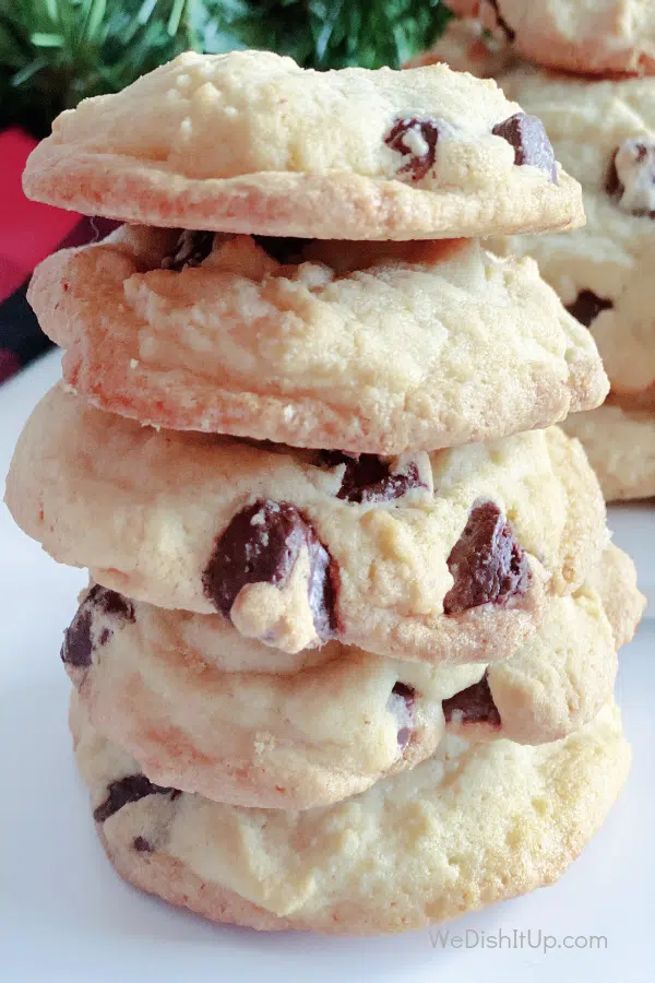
[INFO] the cookie @ column 316, row 531 long side (cm): 6.3
[INFO] camera range to the cookie @ column 316, row 531 (cm): 16.5
[INFO] the chocolate chip @ column 270, row 559 width across (cm): 1.3
[INFO] the bottom cookie in stack @ column 302, row 717 length estimate (cm): 6.4
[INFO] Euclidean the bottom cookie in stack @ column 302, row 717–the chocolate chip @ column 270, row 559 (cm): 2.3
